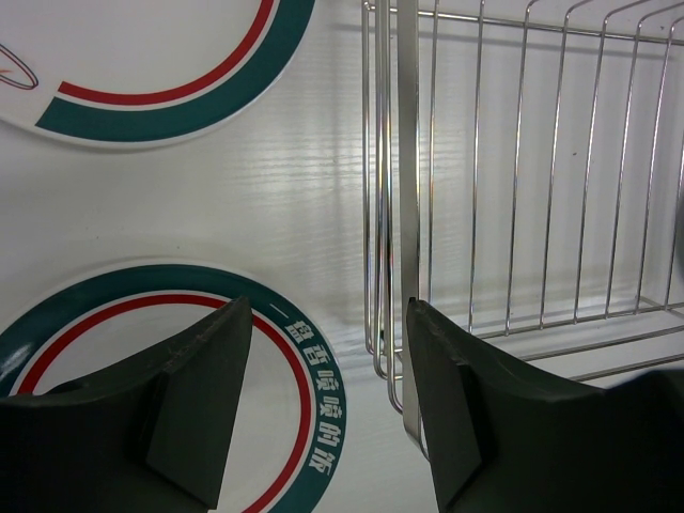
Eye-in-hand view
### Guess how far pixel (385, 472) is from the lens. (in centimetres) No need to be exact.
Its depth is about 29 centimetres.

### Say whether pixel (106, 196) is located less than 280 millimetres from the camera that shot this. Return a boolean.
True

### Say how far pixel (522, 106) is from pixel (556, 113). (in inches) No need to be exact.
The distance is about 1 inch.

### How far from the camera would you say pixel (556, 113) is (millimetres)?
289 millimetres from the camera.

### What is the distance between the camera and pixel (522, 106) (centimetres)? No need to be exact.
28 centimetres or so.

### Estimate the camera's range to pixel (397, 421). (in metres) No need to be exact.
0.29 metres or so.

